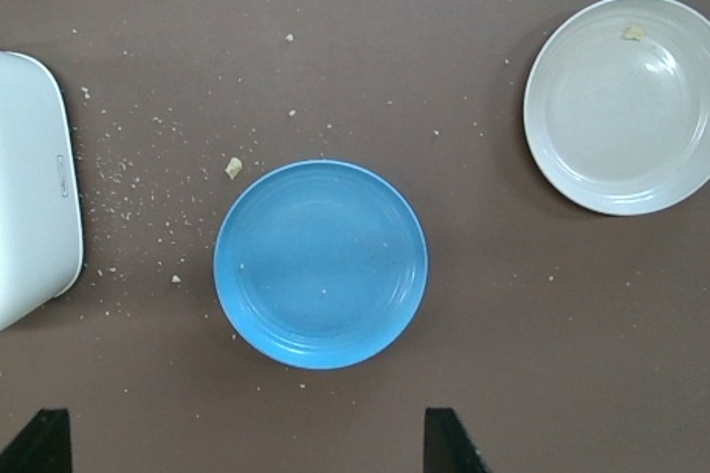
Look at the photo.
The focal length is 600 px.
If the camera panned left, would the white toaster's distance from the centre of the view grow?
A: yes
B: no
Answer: B
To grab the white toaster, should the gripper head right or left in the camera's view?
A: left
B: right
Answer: A
